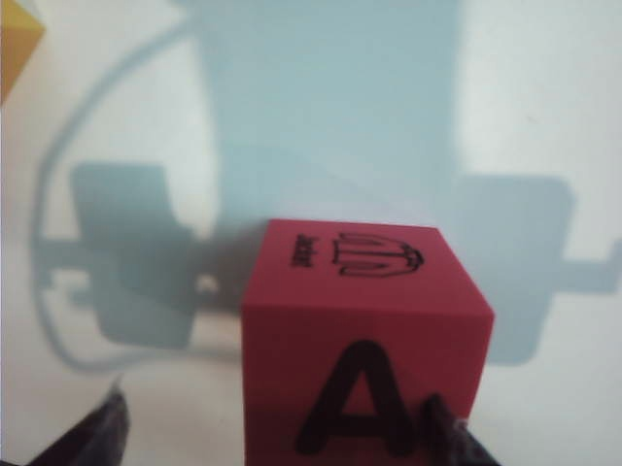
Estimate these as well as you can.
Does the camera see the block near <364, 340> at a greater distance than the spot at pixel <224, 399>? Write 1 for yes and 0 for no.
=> 0
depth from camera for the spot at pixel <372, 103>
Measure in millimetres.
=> ~123 millimetres
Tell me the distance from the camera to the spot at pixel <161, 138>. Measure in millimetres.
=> ~132 millimetres
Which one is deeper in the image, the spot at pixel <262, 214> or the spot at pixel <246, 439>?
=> The spot at pixel <262, 214>
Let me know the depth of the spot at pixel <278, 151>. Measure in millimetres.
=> ~130 millimetres
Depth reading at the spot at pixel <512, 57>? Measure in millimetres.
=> ~116 millimetres
